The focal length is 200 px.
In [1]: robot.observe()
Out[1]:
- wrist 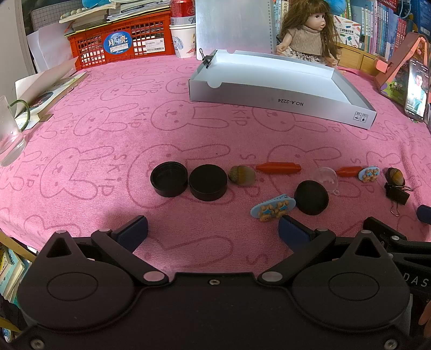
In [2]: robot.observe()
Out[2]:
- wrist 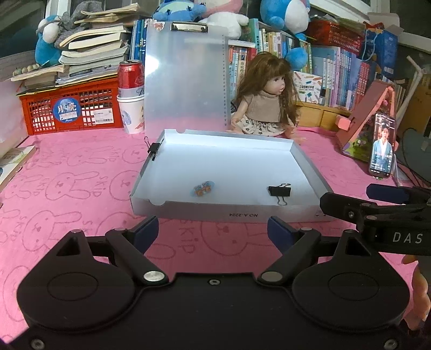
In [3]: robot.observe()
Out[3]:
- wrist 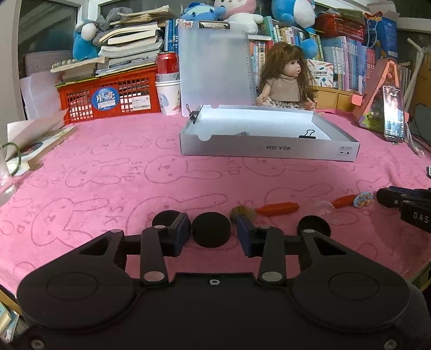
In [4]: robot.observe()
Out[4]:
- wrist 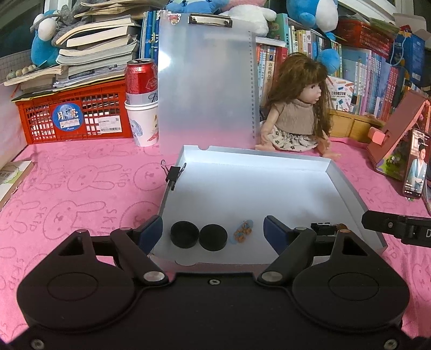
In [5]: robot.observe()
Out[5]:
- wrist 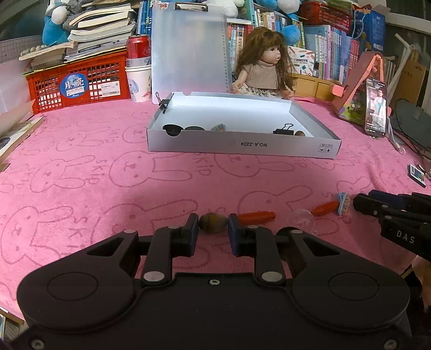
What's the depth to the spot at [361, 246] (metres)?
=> 0.156 m.
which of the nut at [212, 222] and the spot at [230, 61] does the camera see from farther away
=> The spot at [230, 61].
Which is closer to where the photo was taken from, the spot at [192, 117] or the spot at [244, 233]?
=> The spot at [244, 233].
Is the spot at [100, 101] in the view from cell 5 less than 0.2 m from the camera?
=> No.
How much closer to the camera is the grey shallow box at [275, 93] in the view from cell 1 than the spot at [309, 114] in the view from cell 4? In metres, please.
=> 0.161 m.
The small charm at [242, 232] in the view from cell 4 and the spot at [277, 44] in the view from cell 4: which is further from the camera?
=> The spot at [277, 44] in the view from cell 4.
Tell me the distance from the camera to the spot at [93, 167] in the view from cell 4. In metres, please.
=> 0.341 m.
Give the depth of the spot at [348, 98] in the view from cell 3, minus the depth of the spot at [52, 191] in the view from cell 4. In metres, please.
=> 0.340 m.
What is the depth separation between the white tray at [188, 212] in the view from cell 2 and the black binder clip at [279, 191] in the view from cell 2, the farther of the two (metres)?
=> 0.061 m.
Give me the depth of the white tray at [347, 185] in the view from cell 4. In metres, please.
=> 0.303 m.
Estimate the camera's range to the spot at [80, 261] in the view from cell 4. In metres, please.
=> 0.058 m.
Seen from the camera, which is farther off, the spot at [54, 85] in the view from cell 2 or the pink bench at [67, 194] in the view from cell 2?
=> The spot at [54, 85] in the view from cell 2.
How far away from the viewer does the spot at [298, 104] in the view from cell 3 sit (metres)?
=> 0.560 m.
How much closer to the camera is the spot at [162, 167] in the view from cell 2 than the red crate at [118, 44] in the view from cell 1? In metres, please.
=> 0.140 m.
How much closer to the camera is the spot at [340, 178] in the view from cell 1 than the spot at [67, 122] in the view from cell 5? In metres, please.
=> 0.184 m.
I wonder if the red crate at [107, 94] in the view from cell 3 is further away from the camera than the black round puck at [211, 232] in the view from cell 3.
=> Yes.
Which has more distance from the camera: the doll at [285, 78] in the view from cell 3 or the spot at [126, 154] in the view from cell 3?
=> The doll at [285, 78] in the view from cell 3.
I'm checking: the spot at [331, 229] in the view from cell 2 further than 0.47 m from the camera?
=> No.
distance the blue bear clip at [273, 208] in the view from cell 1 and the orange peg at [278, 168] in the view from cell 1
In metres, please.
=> 0.048 m.
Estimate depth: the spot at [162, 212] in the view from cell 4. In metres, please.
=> 0.233 m.
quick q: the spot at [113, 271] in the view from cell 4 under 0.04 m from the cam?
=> No.
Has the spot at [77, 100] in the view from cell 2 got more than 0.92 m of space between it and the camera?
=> No.
